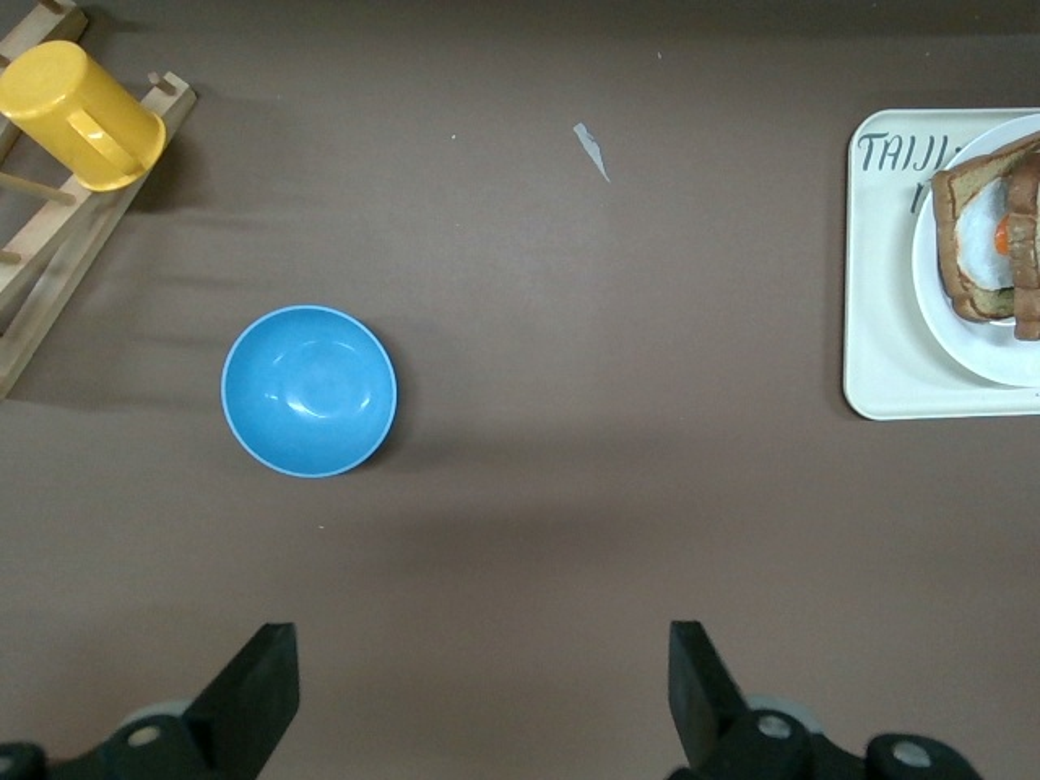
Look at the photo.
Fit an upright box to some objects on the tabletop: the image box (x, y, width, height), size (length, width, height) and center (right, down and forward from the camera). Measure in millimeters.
- blue bowl: [221, 306, 175, 172], [133, 131, 44], [-167, 1, 517] mm

